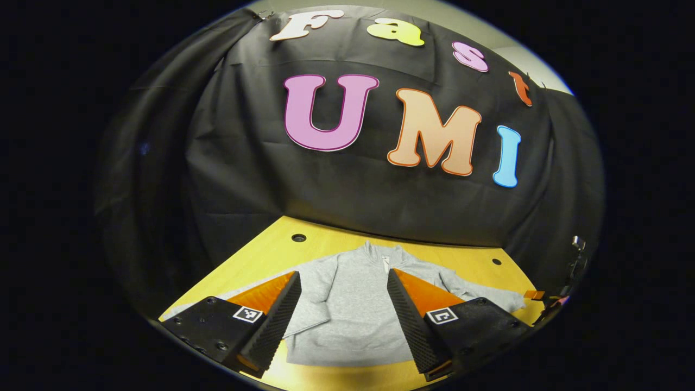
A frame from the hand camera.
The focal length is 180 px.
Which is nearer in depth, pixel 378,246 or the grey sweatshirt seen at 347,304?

the grey sweatshirt seen at 347,304

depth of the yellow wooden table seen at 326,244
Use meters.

about 0.567 metres

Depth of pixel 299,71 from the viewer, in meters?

about 0.463 metres

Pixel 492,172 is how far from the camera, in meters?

about 0.492 metres

